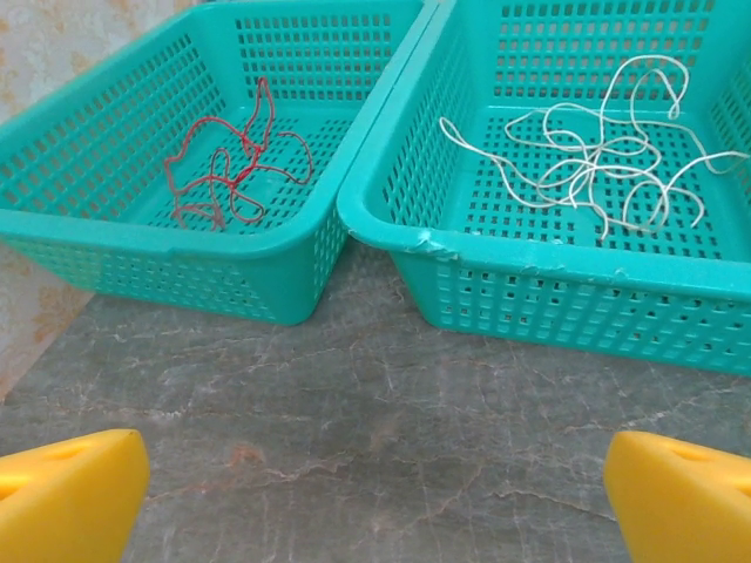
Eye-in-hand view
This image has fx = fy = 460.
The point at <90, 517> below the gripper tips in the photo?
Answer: yes
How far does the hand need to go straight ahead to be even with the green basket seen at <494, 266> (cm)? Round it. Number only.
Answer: 9
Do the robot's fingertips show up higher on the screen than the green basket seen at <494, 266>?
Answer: no
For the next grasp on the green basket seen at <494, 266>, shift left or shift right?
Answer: right
